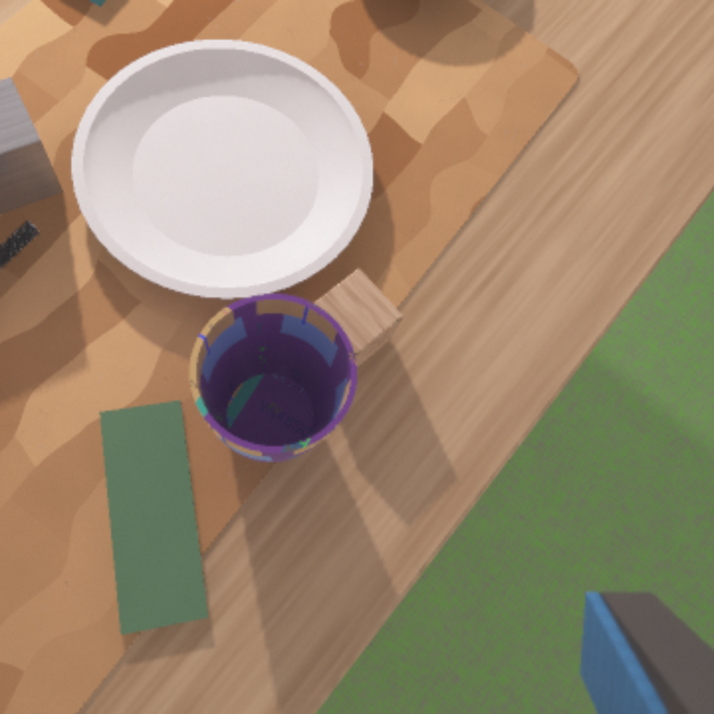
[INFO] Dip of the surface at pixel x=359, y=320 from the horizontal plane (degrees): 0
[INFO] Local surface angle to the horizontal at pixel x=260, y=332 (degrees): 82
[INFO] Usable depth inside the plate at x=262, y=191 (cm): 1
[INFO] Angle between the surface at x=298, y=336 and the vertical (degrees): 8
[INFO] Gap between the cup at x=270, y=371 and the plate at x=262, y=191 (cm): 3
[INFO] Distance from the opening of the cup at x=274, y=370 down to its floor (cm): 6
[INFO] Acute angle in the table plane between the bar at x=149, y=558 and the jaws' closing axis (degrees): 79
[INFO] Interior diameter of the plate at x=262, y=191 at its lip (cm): 12
